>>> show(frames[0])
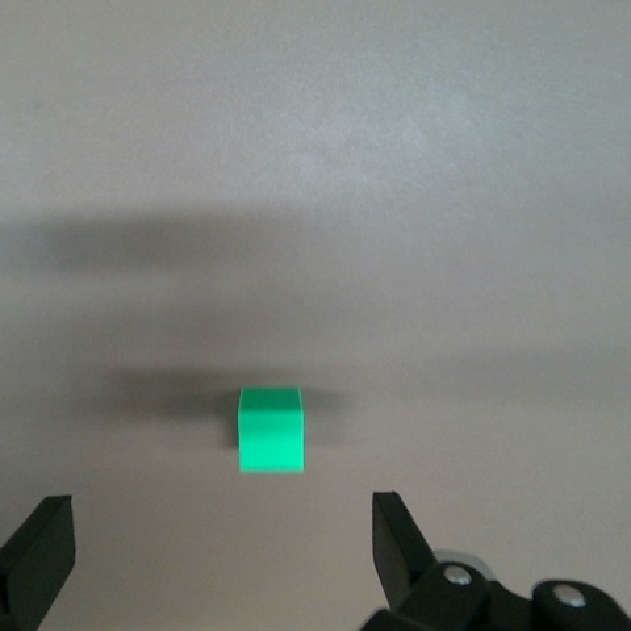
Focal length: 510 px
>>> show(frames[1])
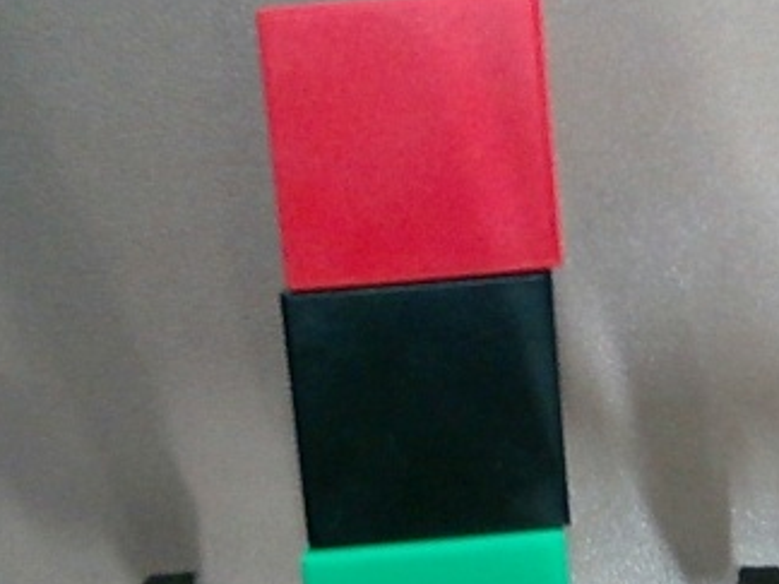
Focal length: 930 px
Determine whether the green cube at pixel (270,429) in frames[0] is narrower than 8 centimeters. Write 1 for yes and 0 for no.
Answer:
1
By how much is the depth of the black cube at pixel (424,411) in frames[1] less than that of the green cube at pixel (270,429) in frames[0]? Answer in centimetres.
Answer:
14.8 centimeters.
